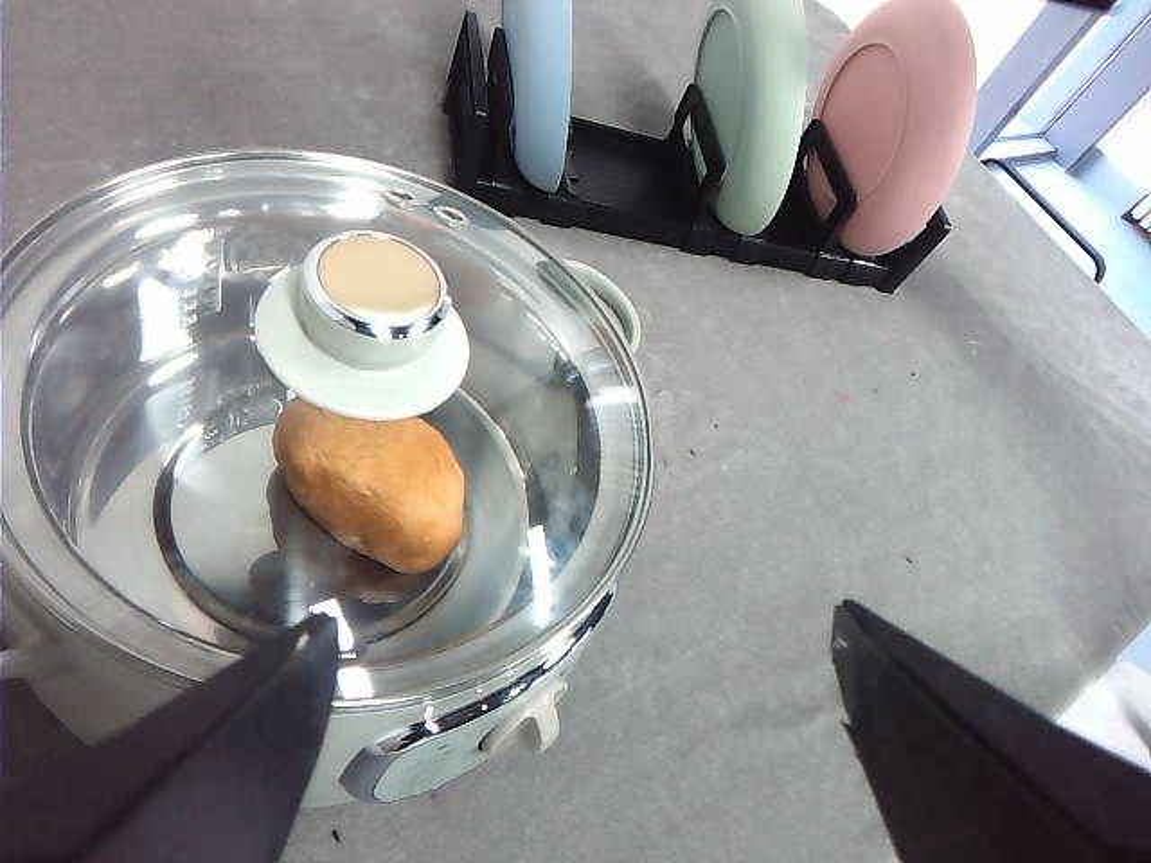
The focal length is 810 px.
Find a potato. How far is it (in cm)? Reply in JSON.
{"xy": [382, 484], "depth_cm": 33.1}
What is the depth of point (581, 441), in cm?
37.2
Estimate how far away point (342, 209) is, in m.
0.37
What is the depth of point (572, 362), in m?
0.38
